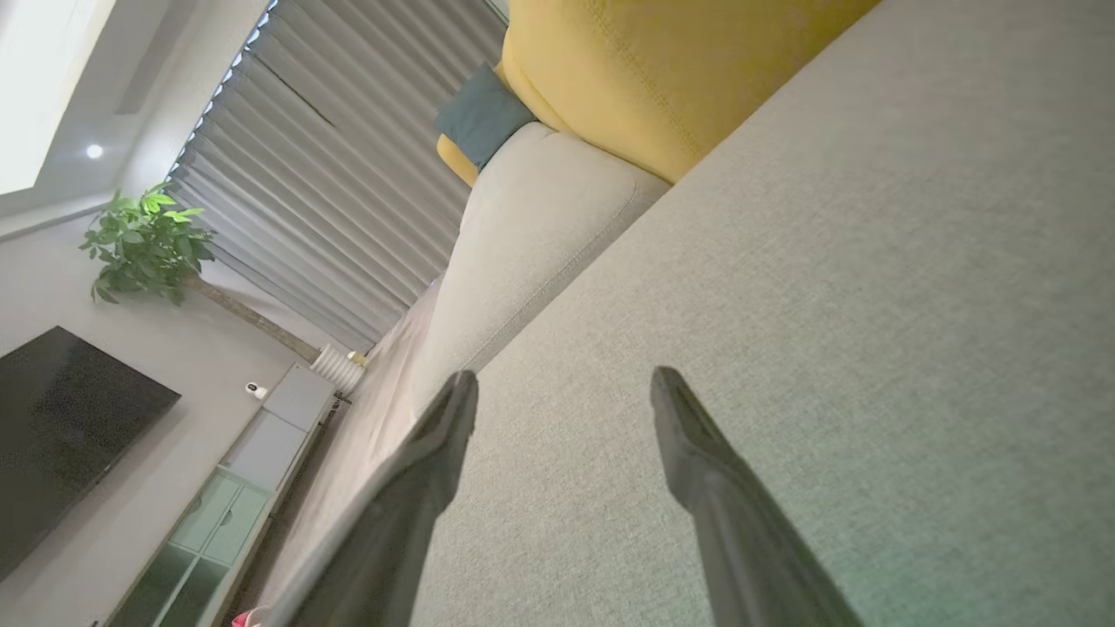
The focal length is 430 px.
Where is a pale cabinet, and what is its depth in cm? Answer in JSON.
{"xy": [262, 454], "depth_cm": 239.7}
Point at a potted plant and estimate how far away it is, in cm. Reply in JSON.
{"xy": [149, 244], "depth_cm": 267.3}
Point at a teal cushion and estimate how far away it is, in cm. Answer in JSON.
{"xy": [483, 117], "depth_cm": 245.8}
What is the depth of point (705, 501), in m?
0.08
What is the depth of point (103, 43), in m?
2.27
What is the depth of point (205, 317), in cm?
307.7
